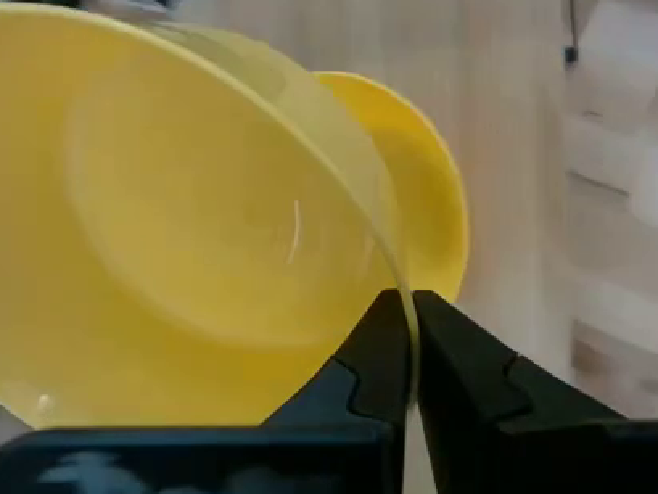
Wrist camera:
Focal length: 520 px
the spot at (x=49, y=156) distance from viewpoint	5 inches
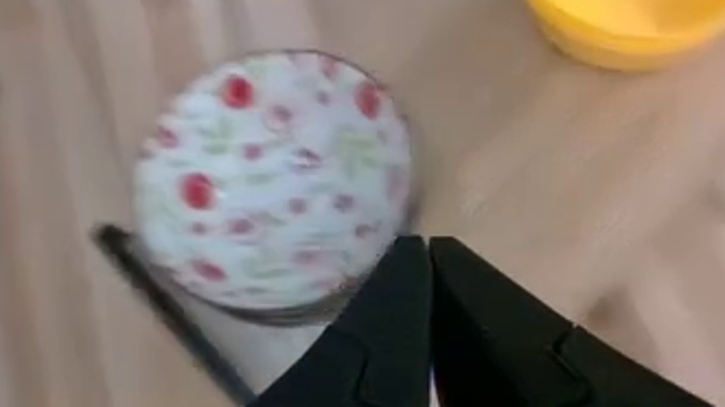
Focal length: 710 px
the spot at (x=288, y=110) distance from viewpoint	13 inches
